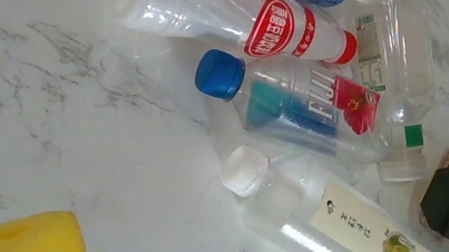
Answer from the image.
tool tip to the marble seen at (46, 118) - 0.210 meters.
claw tip to the red label seen at (273, 29) distance - 0.221 meters.
